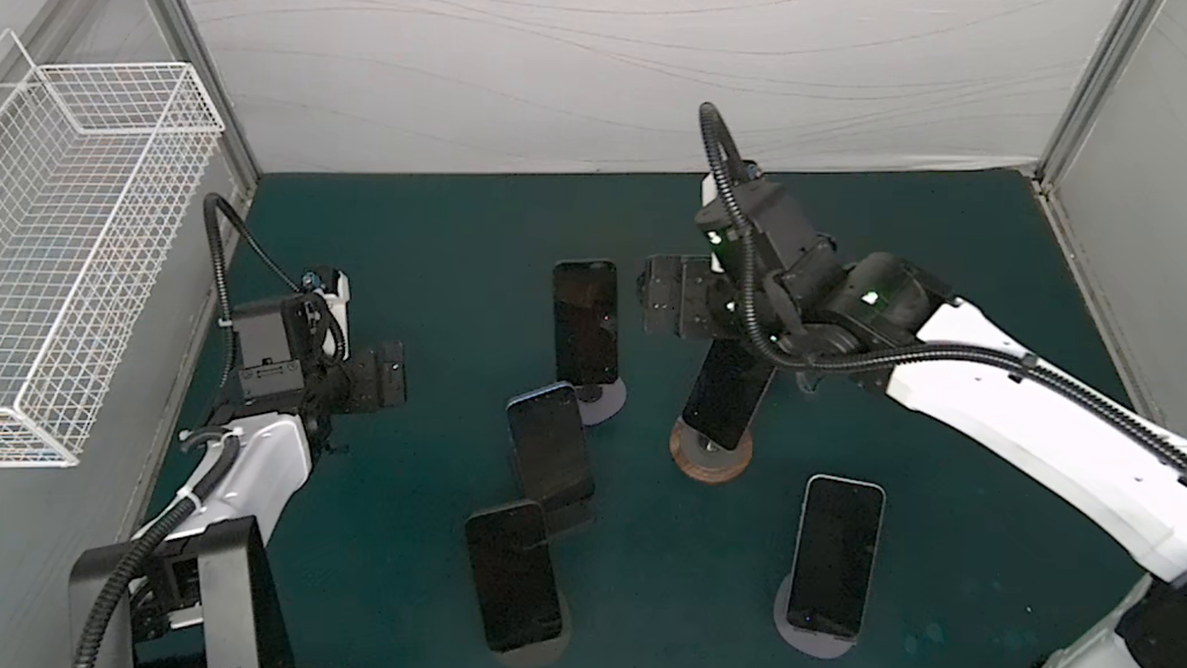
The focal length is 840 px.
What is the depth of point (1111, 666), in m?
0.544
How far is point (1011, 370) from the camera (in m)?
0.493
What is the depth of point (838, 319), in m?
0.531
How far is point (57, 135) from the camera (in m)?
0.802
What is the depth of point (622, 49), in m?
1.115
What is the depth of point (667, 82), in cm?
117.5
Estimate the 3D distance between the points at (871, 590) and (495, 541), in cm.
34.6
